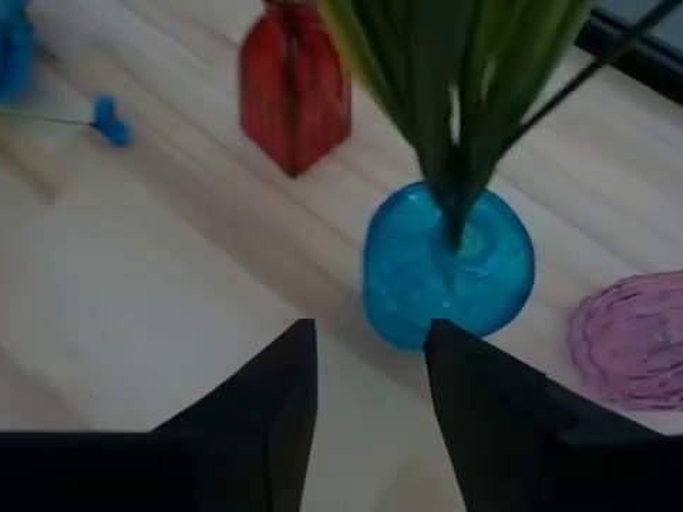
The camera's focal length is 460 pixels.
(1) Say how far pixel [86, 120] is from pixel [133, 388].
Options: 412 mm | 170 mm | 265 mm | 642 mm
Solution: 170 mm
(2) Say how far pixel [281, 470] is from pixel [211, 67].
Options: 139 mm | 432 mm | 203 mm | 296 mm
Solution: 296 mm
(3) Say how far pixel [56, 309] is from pixel [282, 312].
Options: 120 mm | 26 mm | 56 mm | 12 mm
Solution: 120 mm
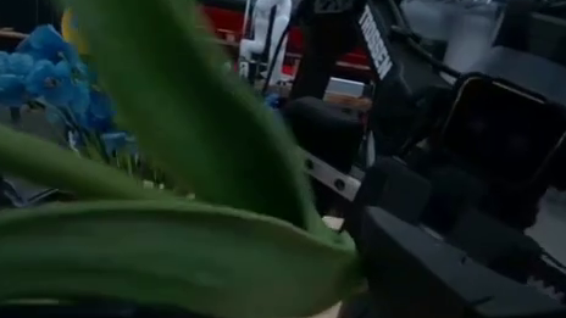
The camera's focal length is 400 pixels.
(4) Say how far pixel [395, 308] is from pixel [364, 14].
Options: 371 mm | 585 mm
Solution: 371 mm
(5) Say how far pixel [565, 109] is from pixel [482, 195].
Options: 14 mm | 32 mm | 50 mm | 21 mm
Solution: 50 mm
(6) Say how far pixel [445, 12] is from pixel [490, 197].
Options: 5226 mm | 11480 mm
Solution: 5226 mm
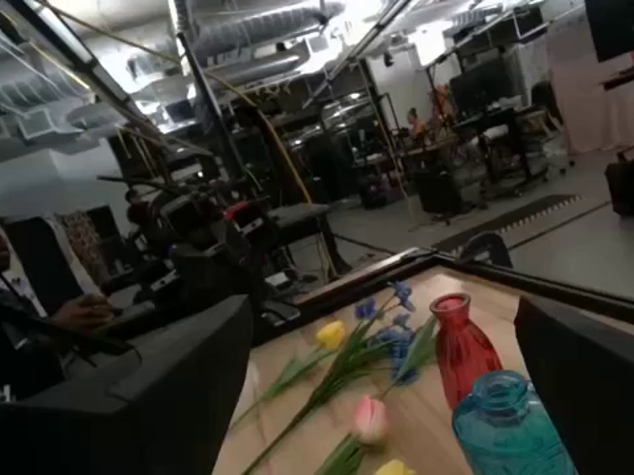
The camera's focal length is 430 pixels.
(7) Say how far pixel [497, 219] is from pixel [20, 156].
Options: 1718 mm | 4731 mm | 2851 mm
Solution: 4731 mm
(8) Say how far pixel [419, 82] is from pixel [196, 412].
Options: 16855 mm | 28105 mm | 10109 mm | 6062 mm
Solution: 6062 mm
(9) Say how far pixel [419, 335] is from pixel [159, 38].
Options: 2336 mm | 4347 mm
Solution: 4347 mm
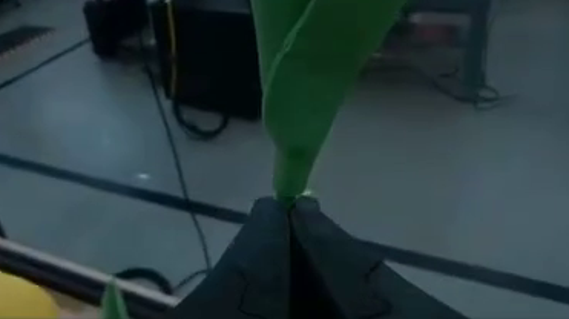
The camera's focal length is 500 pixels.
(10) Say how far pixel [207, 187] is from pixel [255, 115].
Options: 541 mm | 260 mm
Solution: 541 mm
(11) Say how far pixel [509, 6] is from pixel [407, 37].
Options: 761 mm | 253 mm | 1319 mm | 439 mm
Solution: 1319 mm
(12) Say how far pixel [413, 100] is from pixel [155, 213].
Options: 9590 mm | 5134 mm | 2749 mm | 1472 mm
Solution: 1472 mm
